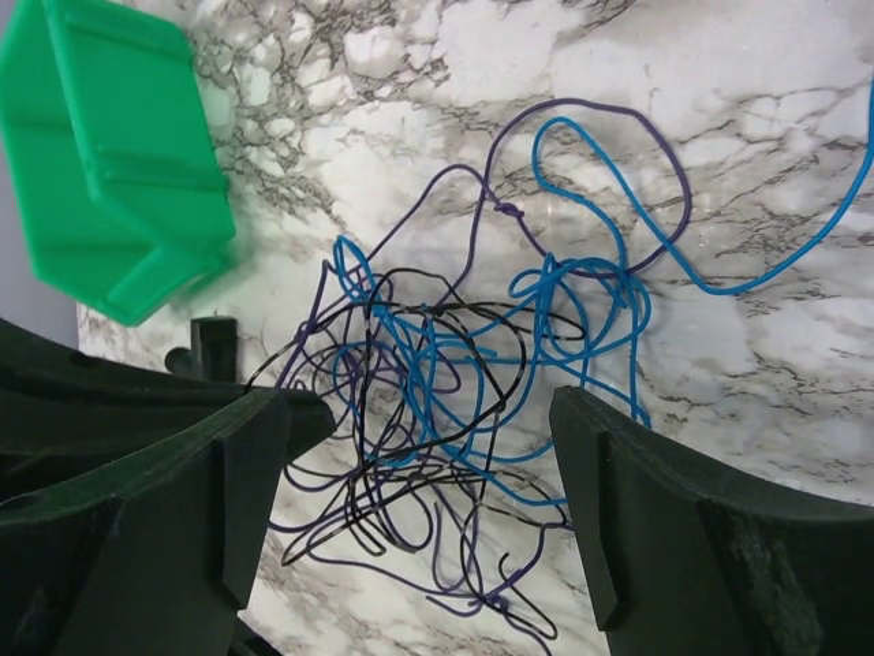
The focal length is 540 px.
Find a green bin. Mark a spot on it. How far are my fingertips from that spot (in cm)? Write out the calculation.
Where the fingertips would meet: pixel (418, 402), depth ≈ 14.9 cm
Green bin: pixel (119, 183), depth ≈ 27.5 cm
Ahead = object depth − fingertip depth = 27.5 − 14.9 = 12.6 cm
Right of the fingertips ≈ -16.0 cm
Down from the fingertips ≈ -9.6 cm
Distance = √(ahead² + right² + down²) = √(12.6² + (-16.0)² + (-9.6)²) = 22.5 cm
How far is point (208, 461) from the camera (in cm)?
9.8
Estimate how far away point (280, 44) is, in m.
0.289
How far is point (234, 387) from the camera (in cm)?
18.8
